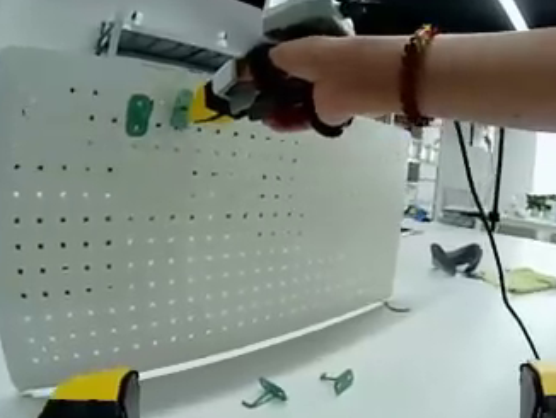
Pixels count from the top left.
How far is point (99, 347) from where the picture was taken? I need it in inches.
14.3 in
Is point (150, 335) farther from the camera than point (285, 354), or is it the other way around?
Point (285, 354)
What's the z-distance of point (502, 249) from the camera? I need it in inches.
54.0 in
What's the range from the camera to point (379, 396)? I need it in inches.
15.8 in
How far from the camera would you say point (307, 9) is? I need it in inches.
10.3 in
